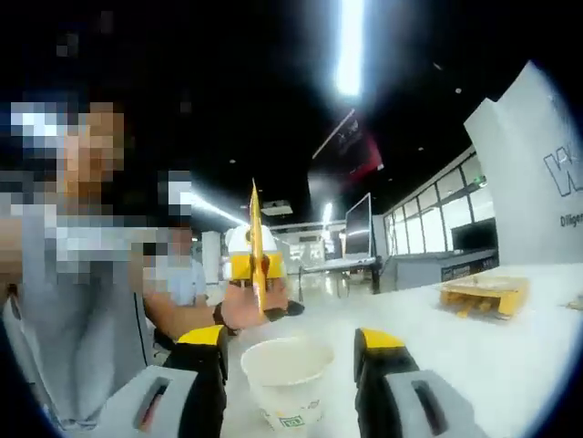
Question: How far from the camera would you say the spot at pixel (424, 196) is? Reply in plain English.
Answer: From where the picture was taken, the spot at pixel (424, 196) is about 406.2 centimeters away.

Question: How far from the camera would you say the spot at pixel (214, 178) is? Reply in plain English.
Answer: From where the picture was taken, the spot at pixel (214, 178) is about 326.7 centimeters away.

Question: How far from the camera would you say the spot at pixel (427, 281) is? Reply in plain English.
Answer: From where the picture was taken, the spot at pixel (427, 281) is about 180.7 centimeters away.

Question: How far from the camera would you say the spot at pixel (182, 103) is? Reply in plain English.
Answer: From where the picture was taken, the spot at pixel (182, 103) is about 156.5 centimeters away.

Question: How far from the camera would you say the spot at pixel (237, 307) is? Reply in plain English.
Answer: From where the picture was taken, the spot at pixel (237, 307) is about 29.0 centimeters away.

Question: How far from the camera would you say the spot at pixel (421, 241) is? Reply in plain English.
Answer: From where the picture was taken, the spot at pixel (421, 241) is about 425.5 centimeters away.

